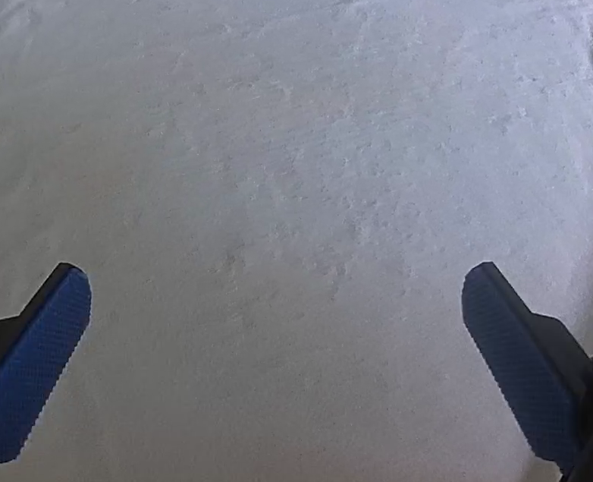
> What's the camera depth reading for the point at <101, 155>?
21.0 centimetres
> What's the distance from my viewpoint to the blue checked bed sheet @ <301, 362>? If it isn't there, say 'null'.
null
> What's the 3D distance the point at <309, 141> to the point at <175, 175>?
6.3 centimetres
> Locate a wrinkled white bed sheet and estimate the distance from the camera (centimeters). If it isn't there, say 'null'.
<275, 99>, 20.9 centimetres
